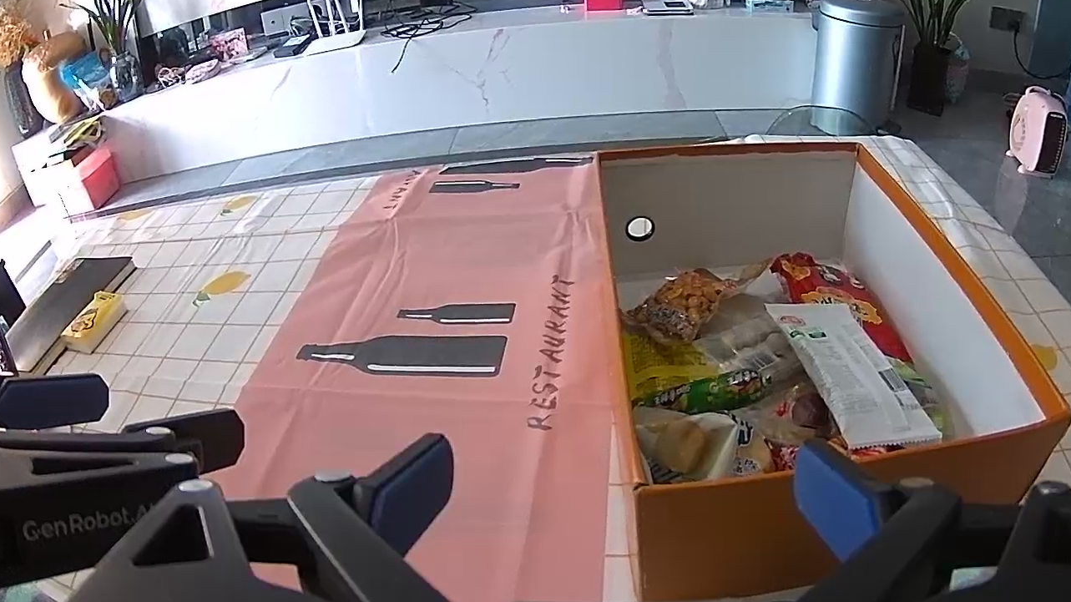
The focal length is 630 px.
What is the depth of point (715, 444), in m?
0.31
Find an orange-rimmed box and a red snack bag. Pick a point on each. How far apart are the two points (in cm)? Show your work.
Orange-rimmed box: pixel (720, 207), depth ≈ 49.3 cm
Red snack bag: pixel (809, 282), depth ≈ 44.9 cm
Gap in the image plane ≈ 8.5 cm
Depth gap = 49.3 - 44.9 = 4.4 cm
Distance = √(gap in the image plane² + depth gap²) = √(8.5² + 4.4²) = 9.6 cm
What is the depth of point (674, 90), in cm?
182.8
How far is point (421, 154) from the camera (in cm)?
170.3
